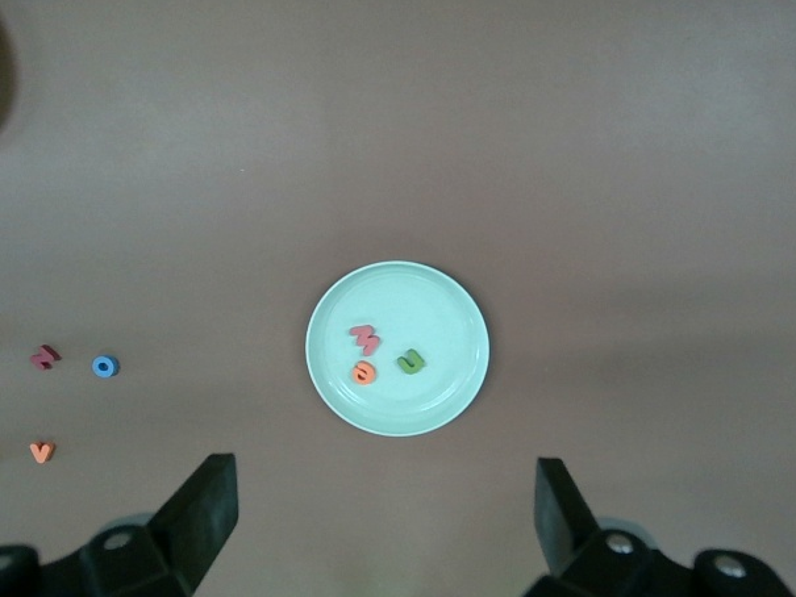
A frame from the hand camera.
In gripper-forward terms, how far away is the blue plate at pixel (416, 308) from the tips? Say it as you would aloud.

four hundred one millimetres

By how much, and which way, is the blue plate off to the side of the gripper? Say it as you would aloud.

right six millimetres

